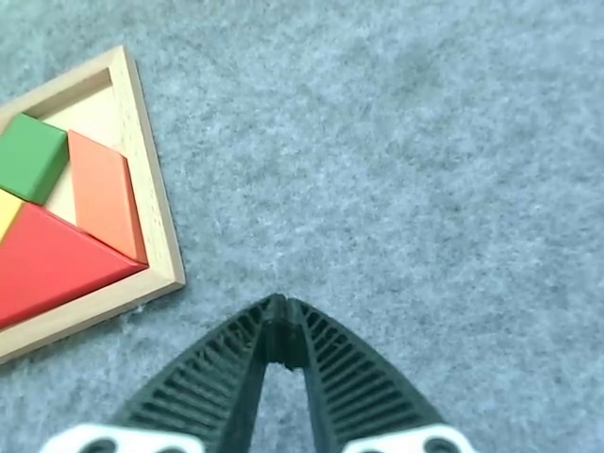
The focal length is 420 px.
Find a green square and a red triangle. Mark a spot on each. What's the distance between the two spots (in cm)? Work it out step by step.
Green square: pixel (34, 156), depth ≈ 19.1 cm
Red triangle: pixel (53, 263), depth ≈ 17.4 cm
Offset in the image plane ≈ 5.0 cm
Depth offset = 19.1 − 17.4 = 1.7 cm
Straight-line distance = √(offset in the image plane² + depth offset²) = √(5.0² + 1.7²) = 5.3 cm
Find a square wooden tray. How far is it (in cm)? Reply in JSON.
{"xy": [95, 99], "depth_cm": 20.3}
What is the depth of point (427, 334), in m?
0.140
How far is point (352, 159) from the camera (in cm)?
16.3
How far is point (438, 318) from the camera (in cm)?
14.0
